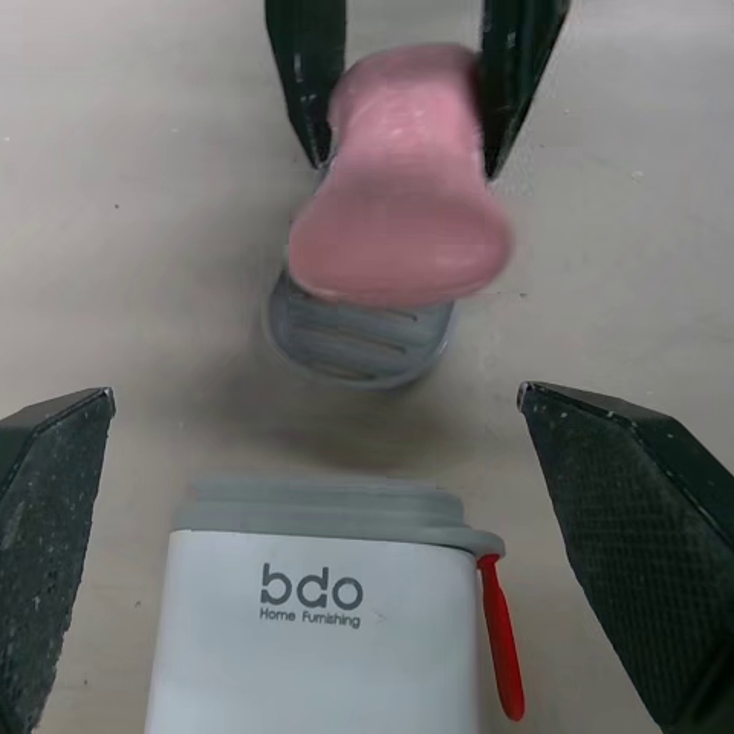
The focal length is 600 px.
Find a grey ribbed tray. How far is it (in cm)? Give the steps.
Pixel: (360, 326)
Opposite edges: (267, 314), (440, 353)
Apparent size = √((440 − 267)² + (353 − 314)²) = 177 px
True size ≈ 5.3 cm
Distance = focal length × true size / apparent size = 600 × 5.3 / 177 = 18.0 cm
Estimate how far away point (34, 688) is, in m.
0.068
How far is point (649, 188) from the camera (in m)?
0.188
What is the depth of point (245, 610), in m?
0.115
